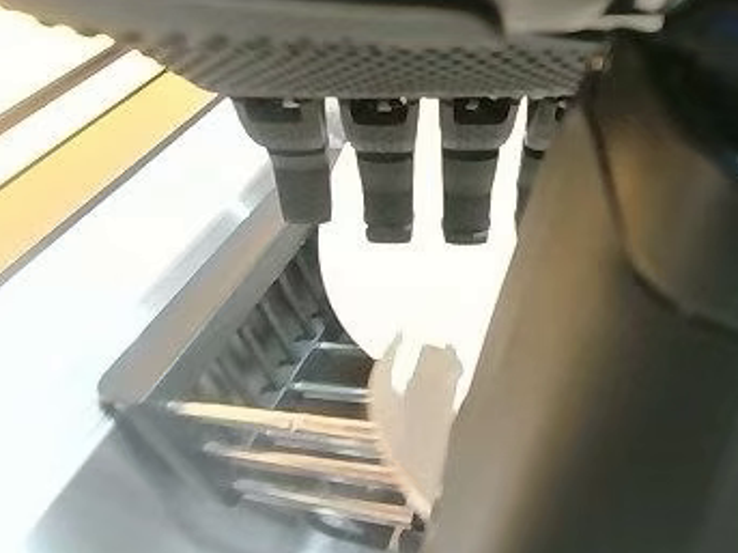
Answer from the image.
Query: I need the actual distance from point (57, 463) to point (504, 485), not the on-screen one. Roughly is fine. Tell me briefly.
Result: 29 centimetres or so.
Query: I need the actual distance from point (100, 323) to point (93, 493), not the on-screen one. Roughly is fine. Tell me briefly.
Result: 8 centimetres or so.
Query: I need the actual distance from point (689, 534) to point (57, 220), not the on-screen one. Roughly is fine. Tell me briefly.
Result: 41 centimetres or so.
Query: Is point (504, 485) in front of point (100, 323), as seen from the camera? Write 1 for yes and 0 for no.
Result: 1
